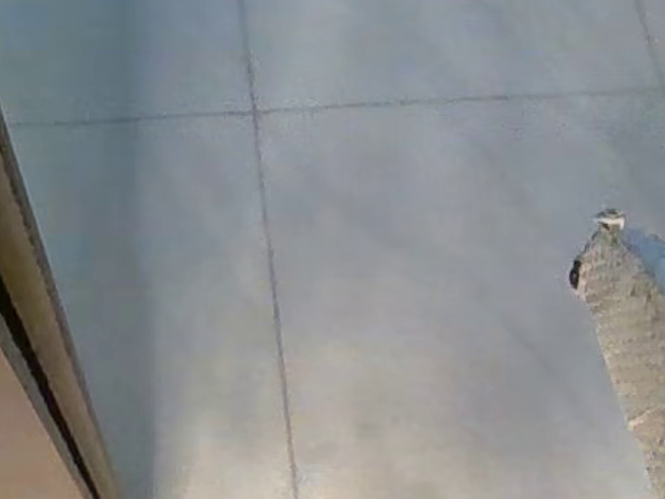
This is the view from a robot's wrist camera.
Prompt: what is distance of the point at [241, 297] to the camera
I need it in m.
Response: 1.24

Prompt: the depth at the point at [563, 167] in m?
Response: 1.38

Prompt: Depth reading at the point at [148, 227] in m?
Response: 1.25

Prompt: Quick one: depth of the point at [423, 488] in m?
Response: 1.17

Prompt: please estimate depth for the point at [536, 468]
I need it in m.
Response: 1.21

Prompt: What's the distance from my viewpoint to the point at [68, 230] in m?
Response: 1.23

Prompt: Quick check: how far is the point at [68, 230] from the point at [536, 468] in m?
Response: 0.68

